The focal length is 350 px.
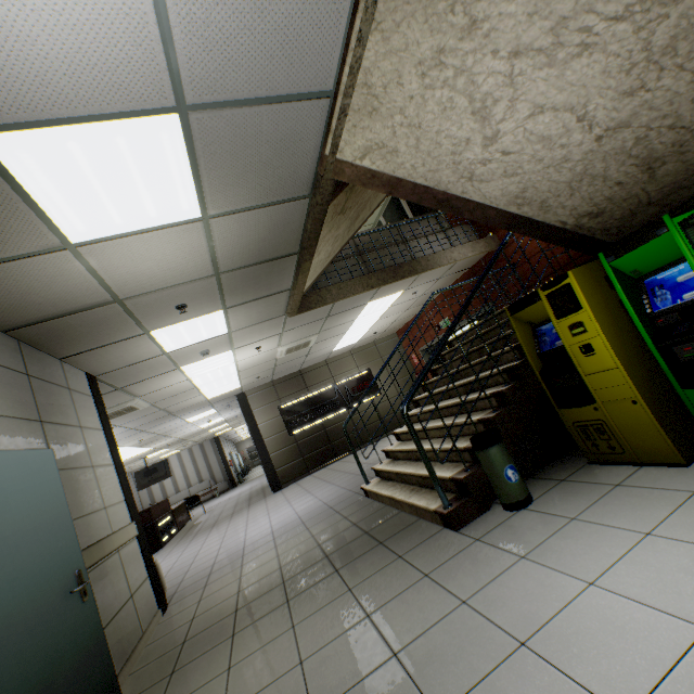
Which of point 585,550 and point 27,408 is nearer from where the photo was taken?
point 585,550

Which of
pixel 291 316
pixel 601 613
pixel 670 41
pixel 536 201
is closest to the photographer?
pixel 601 613

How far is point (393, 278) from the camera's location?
6.70 metres

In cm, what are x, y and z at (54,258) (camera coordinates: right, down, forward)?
(-224, -68, 266)

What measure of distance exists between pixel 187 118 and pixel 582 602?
3.41 meters

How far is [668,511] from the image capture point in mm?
2078

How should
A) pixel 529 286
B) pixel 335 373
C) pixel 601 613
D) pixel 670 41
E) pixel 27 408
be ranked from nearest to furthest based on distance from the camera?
pixel 601 613, pixel 670 41, pixel 27 408, pixel 529 286, pixel 335 373

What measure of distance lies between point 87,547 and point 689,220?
5178 millimetres

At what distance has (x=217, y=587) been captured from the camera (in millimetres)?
4406

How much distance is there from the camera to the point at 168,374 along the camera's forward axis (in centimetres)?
641

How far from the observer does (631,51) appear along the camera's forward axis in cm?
190

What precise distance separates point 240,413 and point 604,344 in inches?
612

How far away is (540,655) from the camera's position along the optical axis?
5.05 feet

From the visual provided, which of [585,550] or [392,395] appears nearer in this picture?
[585,550]

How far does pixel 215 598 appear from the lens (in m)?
4.06

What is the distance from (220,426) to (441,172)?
17444 mm

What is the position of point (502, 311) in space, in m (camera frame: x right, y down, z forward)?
(2.30, -0.52, 5.12)

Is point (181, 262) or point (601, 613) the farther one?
point (181, 262)

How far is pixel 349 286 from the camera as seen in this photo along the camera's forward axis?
6.41 meters

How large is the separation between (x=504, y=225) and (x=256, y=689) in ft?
13.2

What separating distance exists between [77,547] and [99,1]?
344cm

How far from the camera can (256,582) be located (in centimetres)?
395

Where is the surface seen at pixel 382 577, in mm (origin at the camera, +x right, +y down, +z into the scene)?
(286, 1870, 2816)
